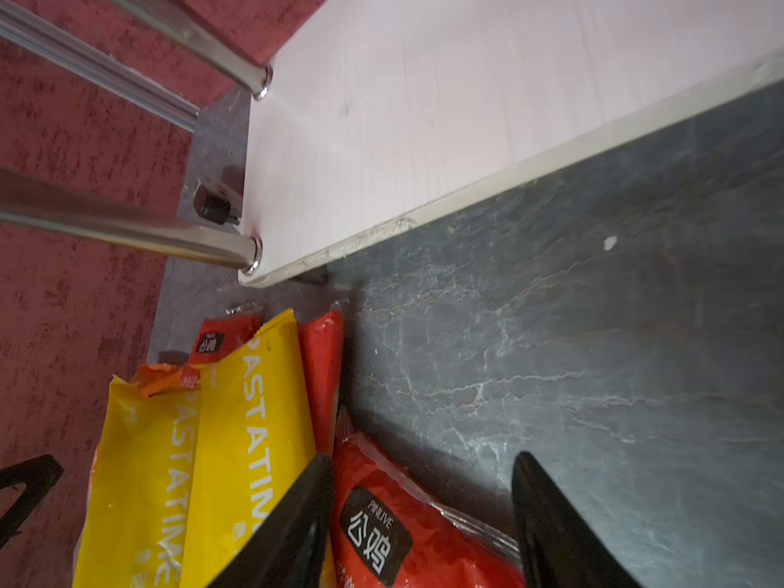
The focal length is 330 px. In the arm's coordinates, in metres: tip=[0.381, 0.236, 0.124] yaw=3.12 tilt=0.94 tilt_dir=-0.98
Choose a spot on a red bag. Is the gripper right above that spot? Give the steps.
Red bag: at (398, 544)
Going straight down, the gripper lands at: (540, 428)
Error right in the image: about -0.067 m
Error up in the image: about -0.053 m
Image right, in the arm's axes = (cos(yaw), sin(yaw)) = (cos(3.12), sin(3.12)) = (-1.000, 0.022)
Image up, in the arm's axes = (-sin(yaw), cos(yaw)) = (-0.022, -1.000)
Move = error right * image right + error up * image up = -0.067 * (-1.000, 0.022) + (-0.053) * (-0.022, -1.000) = (0.068, 0.052) m
Goal = tip + move = (0.381, 0.236) + (0.068, 0.052) = (0.449, 0.288) m
Length of the move = sqrt(0.068^2 + 0.052^2) = 0.086 m
Lined up (within 0.02 m)? 0.086 >= 0.02, so no
